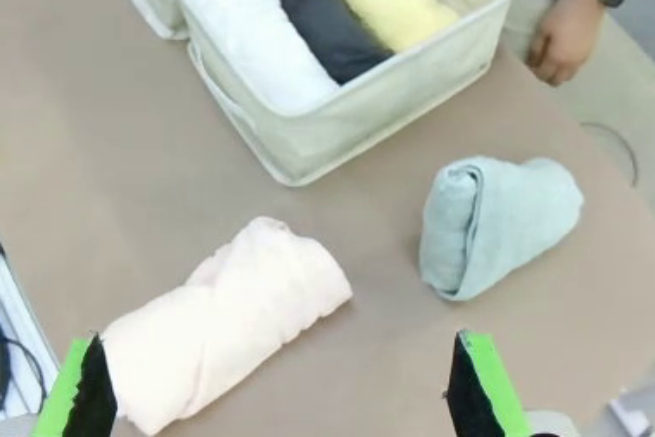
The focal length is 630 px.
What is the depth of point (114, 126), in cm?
66.4
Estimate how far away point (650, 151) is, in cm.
164.5
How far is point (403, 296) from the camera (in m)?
0.583
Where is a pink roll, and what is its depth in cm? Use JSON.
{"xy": [227, 323], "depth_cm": 50.1}
